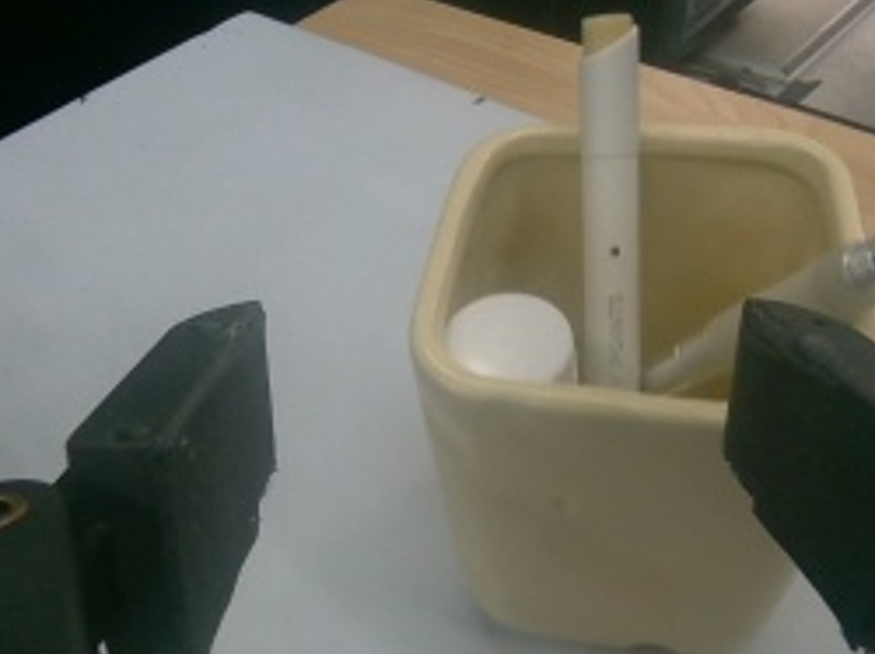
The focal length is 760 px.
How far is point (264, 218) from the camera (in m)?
0.347
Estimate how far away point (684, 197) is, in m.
0.178
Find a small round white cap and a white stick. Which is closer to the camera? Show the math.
Small round white cap: at (505, 340), depth ≈ 14.0 cm
White stick: at (614, 204), depth ≈ 16.5 cm
Comparison: 14.0 < 16.5
Closer to the camera: small round white cap
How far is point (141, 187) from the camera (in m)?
0.376
